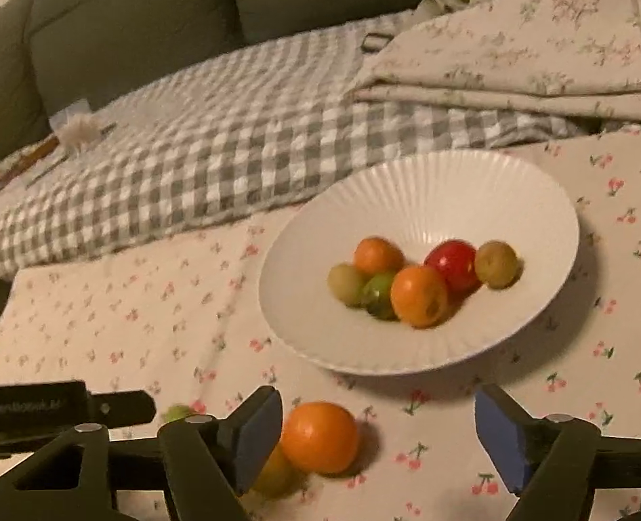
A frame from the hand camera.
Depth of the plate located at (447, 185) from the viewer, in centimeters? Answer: I'd estimate 37.7 centimeters.
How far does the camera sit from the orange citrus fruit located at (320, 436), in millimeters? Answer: Looks like 245 millimeters.
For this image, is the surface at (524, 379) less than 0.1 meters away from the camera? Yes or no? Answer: No
